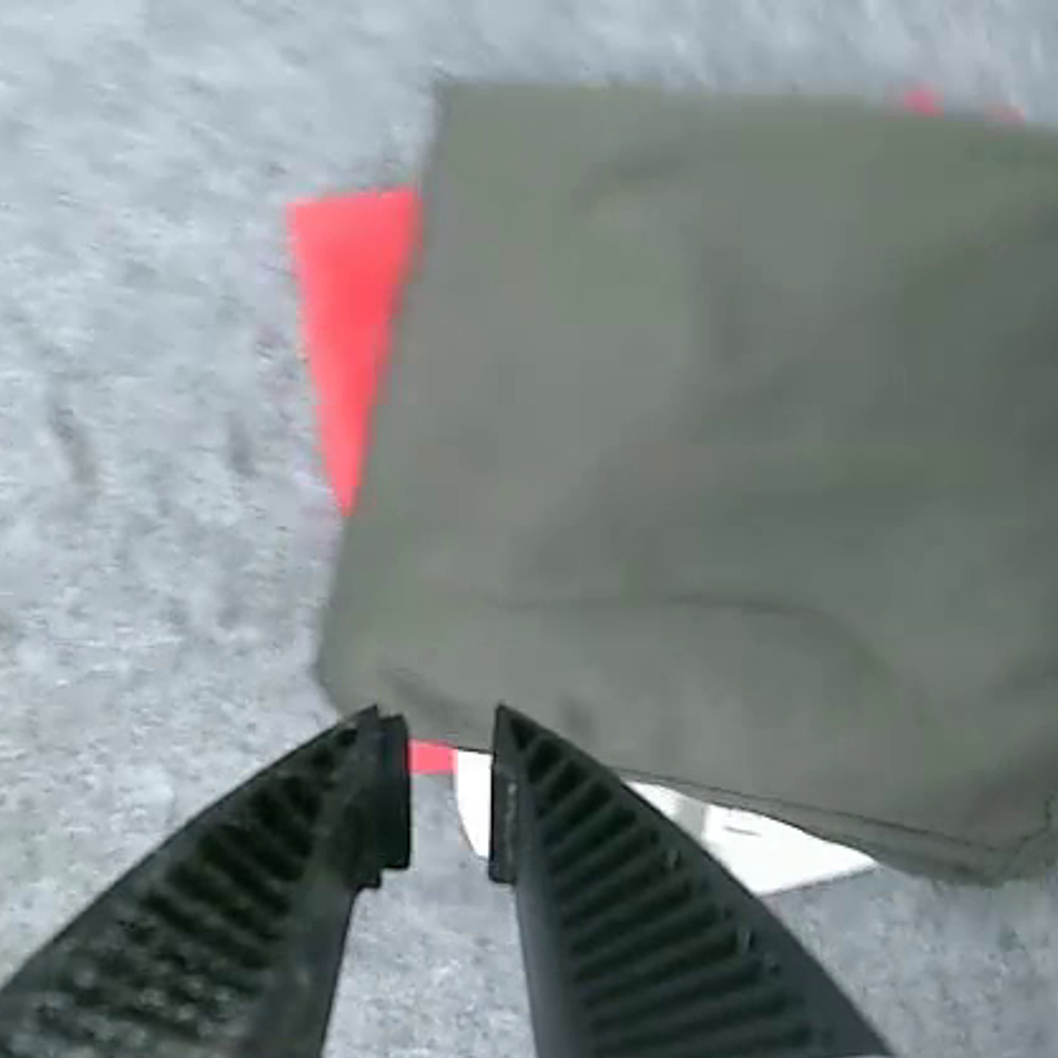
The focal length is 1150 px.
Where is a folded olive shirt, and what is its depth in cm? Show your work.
Position in the image: (778, 431)
Opposite edges: (698, 794), (879, 104)
Size in pixels = √((879 − 698)² + (794 − 104)²) = 713 px
True size ≈ 16.2 cm
Depth = focal length × true size / size in pixels = 1150 × 16.2 / 713 = 26.1 cm
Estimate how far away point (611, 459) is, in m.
0.269
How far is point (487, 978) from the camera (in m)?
0.297
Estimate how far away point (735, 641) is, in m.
0.269
